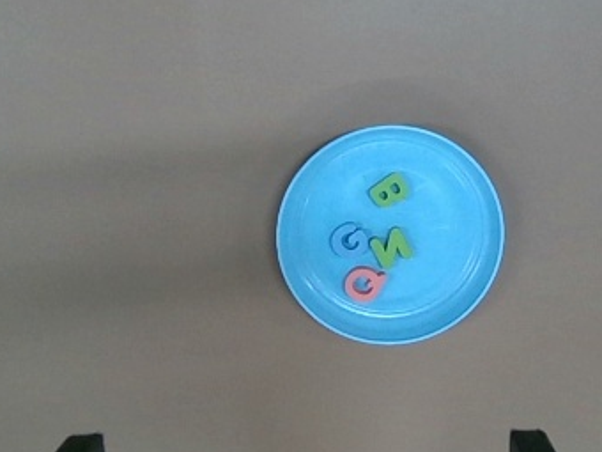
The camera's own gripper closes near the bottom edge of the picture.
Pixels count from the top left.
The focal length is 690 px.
end effector tip to the blue plate at x=390, y=217 distance: 17.6 inches
